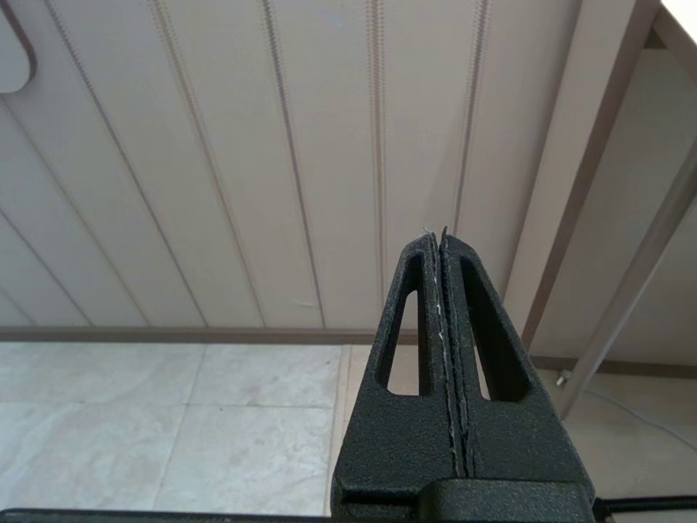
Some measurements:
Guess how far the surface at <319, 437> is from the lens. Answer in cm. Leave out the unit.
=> 83
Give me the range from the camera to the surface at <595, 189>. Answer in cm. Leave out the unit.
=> 59
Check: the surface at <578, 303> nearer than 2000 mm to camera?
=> yes
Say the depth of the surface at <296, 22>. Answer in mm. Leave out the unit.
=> 530
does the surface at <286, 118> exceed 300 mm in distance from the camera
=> yes
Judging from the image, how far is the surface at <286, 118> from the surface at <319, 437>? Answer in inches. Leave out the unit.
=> 21
